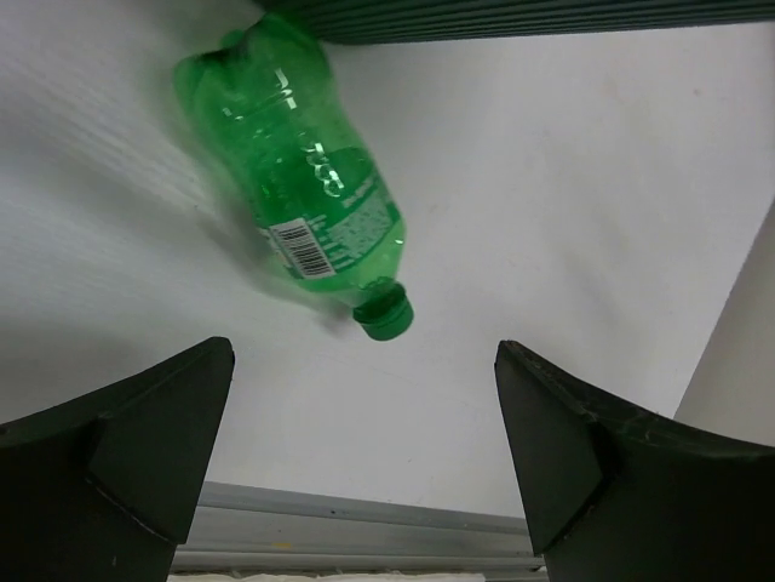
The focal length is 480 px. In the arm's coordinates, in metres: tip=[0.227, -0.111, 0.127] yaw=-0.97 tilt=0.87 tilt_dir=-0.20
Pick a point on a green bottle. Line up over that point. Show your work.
Green bottle: pixel (259, 97)
Where the gripper would land: (221, 274)
Offset right in the image ~ 0.002 m
Offset up in the image ~ 0.077 m
Image right, in the arm's axes = (cos(yaw), sin(yaw)) = (cos(-0.97), sin(-0.97)) = (0.565, -0.825)
Image up, in the arm's axes = (-sin(yaw), cos(yaw)) = (0.825, 0.565)
Move = offset right * image right + offset up * image up = 0.002 * (0.565, -0.825) + 0.077 * (0.825, 0.565) = (0.065, 0.042) m
New position = tip + move = (0.227, -0.111) + (0.065, 0.042) = (0.292, -0.069) m
Length of the move = sqrt(0.065**2 + 0.042**2) = 0.077 m
Lined up before the move (within 0.02 m)? 0.077 >= 0.02, so no
